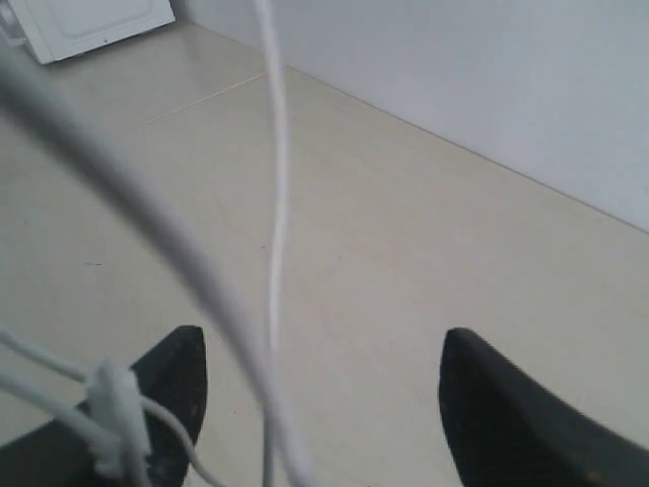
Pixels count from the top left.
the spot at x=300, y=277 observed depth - 0.486 metres
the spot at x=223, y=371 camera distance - 0.416 metres
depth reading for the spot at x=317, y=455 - 0.355 metres
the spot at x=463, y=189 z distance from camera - 0.554 metres
